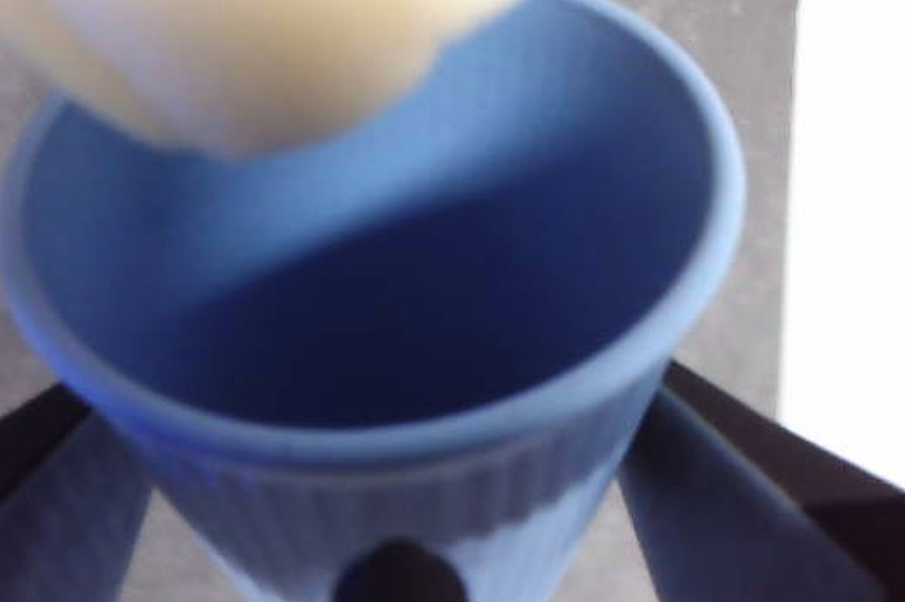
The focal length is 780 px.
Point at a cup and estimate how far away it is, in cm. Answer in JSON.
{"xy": [376, 345], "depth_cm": 14.9}
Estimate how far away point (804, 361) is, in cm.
73.0
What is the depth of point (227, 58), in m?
0.083
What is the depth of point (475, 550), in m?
0.078
